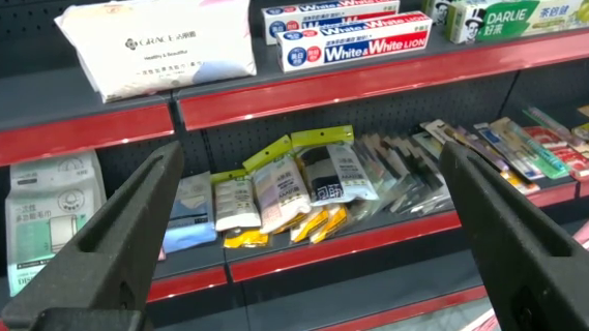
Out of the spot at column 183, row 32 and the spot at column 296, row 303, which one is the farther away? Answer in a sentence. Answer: Looking at the spot at column 183, row 32 and the spot at column 296, row 303, the one further back is the spot at column 296, row 303.
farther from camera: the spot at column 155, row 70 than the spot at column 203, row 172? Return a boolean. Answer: False
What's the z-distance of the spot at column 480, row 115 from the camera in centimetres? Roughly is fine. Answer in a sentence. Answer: The spot at column 480, row 115 appears at a camera distance of 106 cm.
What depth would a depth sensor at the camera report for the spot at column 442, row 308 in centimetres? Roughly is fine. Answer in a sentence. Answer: Along the camera's viewing axis, the spot at column 442, row 308 is 111 cm out.
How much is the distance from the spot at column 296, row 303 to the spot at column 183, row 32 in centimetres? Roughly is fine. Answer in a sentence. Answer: The direct distance between the spot at column 296, row 303 and the spot at column 183, row 32 works out to 91 cm.
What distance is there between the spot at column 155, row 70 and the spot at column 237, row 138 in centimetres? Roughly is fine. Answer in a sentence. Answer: The distance of the spot at column 155, row 70 from the spot at column 237, row 138 is about 46 cm.
